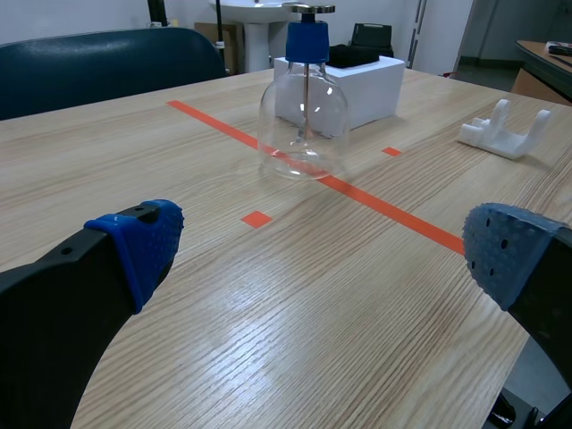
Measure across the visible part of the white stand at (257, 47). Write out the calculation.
Real span: about 17.2 cm
Edge pixels: (245, 47), (269, 47)
Span in pixels = 269 - 245 = 24 px
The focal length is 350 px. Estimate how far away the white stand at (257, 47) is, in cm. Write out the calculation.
Distance from the camera = focal length * real span / span in pixels = 350 * 17.2 / 24 = 250.8 cm
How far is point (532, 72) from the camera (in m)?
1.00
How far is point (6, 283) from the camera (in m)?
0.06
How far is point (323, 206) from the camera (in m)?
0.33
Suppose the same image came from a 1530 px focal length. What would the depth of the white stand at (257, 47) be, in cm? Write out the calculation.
Distance from the camera = focal length * real span / span in pixels = 1530 * 17.2 / 24 = 1096.5 cm
